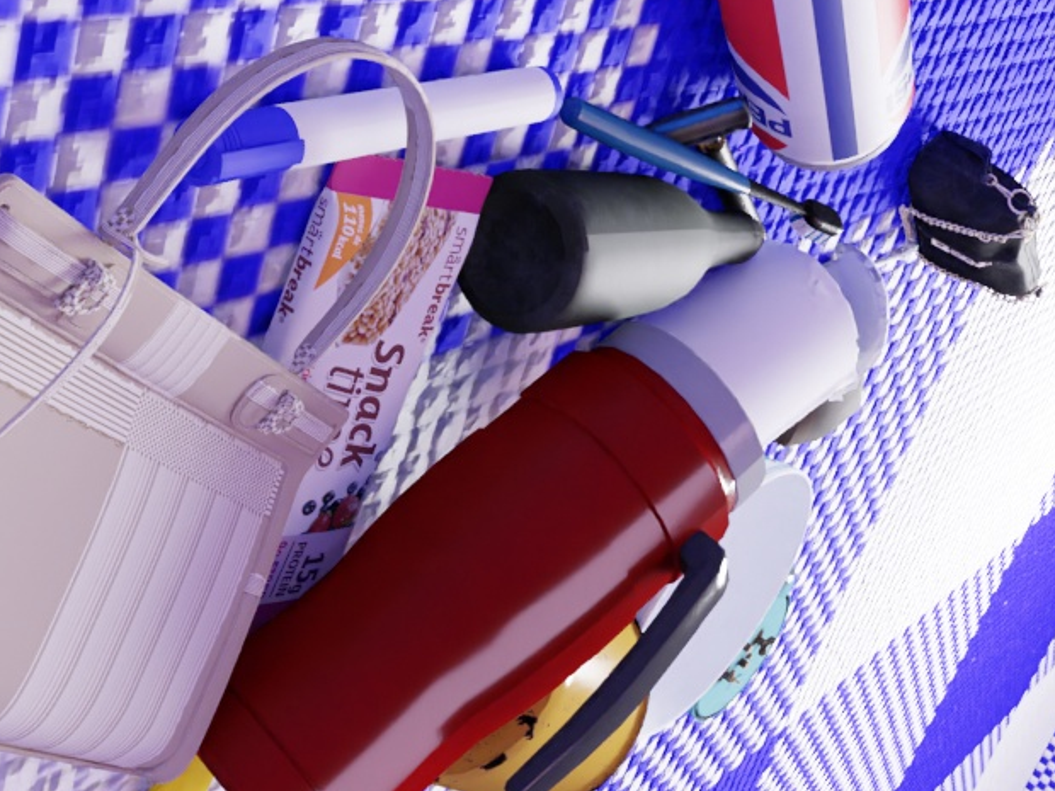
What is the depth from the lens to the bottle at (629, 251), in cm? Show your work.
Opposite edges: (469, 247), (759, 247)
Actual span parallel to the image plane ≈ 10.9 cm
Span in the image = 759 − 469 = 290 px
Focal length ≈ 1560 px
Depth = focal length × actual span ÷ span in the image = 1560 × 10.9 ÷ 290 = 58.6 cm
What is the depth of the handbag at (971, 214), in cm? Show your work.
Opposite edges: (939, 131), (1036, 293)
Actual span parallel to the image plane ≈ 10.4 cm
Span in the image = √((1036 − 939)² + (293 − 131)²) = 189 px
Depth = focal length × actual span ÷ span in the image = 1560 × 10.4 ÷ 189 = 85.8 cm
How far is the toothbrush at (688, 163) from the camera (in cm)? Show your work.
Opposite edges: (559, 109), (843, 224)
Actual span parallel to the image plane ≈ 11.8 cm
Span in the image = √((843 − 559)² + (224 − 109)²) = 306 px
Depth = focal length × actual span ÷ span in the image = 1560 × 11.8 ÷ 306 = 60.2 cm
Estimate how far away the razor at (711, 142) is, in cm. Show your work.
Opposite edges: (732, 96), (732, 212)
Actual span parallel to the image plane ≈ 4.9 cm
Span in the image = 212 − 96 = 116 px
Depth = focal length × actual span ÷ span in the image = 1560 × 4.9 ÷ 116 = 65.9 cm
